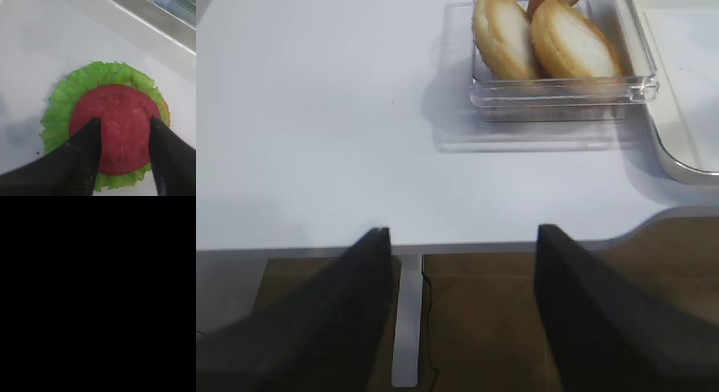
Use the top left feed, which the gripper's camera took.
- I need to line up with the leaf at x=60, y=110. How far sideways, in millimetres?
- 60 mm to the left, approximately.
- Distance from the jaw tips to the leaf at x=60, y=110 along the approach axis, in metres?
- About 0.06 m.
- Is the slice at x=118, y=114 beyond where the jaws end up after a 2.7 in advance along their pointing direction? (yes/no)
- no
